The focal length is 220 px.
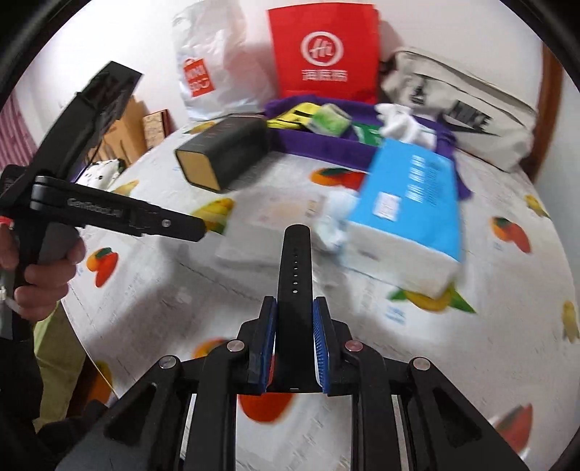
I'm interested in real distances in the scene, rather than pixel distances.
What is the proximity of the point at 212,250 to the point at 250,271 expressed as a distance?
0.168 feet

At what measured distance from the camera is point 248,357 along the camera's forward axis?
75mm

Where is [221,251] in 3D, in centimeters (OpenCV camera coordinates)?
(-7.2, 0.5, 21.2)

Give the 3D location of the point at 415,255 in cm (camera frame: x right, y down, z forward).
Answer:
(8.3, 0.6, 13.8)

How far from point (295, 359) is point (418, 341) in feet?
0.35

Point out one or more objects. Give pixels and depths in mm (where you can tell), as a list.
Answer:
- blue tissue pack (409, 202): 150 mm
- red bag (324, 54)
- black strap (294, 264): 140 mm
- purple tray (326, 148): 284 mm
- dark tin (223, 154): 247 mm

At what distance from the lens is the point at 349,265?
0.18 metres

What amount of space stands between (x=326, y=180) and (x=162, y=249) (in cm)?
21.3

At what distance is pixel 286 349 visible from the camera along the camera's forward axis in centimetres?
10.0

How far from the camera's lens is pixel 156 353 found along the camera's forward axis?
0.487 feet

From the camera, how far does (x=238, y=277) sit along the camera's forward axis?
0.628ft

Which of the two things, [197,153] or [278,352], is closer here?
[278,352]

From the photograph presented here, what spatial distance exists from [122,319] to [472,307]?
0.34 metres

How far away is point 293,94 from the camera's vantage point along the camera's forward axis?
442mm

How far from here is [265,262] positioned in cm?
19.9

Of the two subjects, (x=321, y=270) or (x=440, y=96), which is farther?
(x=440, y=96)

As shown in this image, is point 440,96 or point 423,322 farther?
point 440,96

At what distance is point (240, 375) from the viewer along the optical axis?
6.7cm
